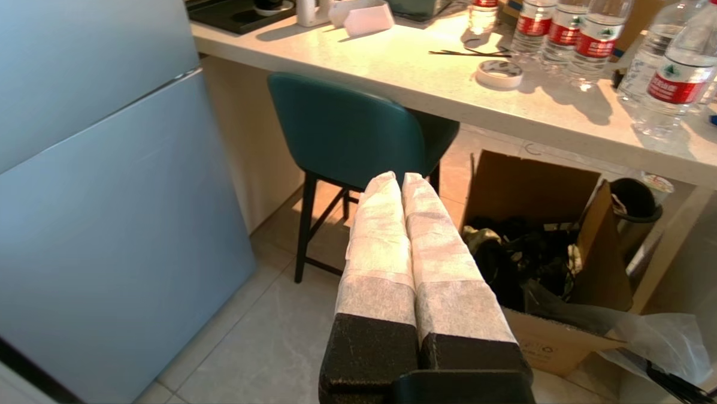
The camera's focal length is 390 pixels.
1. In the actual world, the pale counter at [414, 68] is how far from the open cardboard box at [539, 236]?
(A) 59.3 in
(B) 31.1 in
B
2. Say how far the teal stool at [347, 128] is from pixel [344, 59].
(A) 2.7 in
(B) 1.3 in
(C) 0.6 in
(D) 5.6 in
D
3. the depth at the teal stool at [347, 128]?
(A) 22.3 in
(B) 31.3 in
B
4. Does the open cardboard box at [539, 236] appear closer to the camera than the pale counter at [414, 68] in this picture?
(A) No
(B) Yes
A
